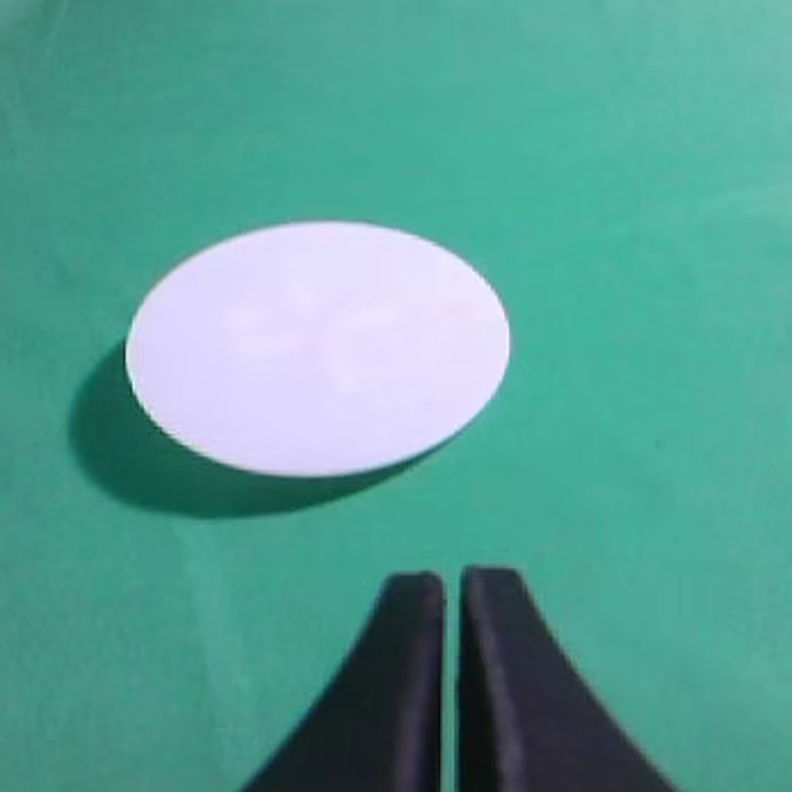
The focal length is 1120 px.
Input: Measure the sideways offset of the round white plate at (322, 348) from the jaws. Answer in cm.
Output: 3.9 cm left.
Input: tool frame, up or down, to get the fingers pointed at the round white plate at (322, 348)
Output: Down.
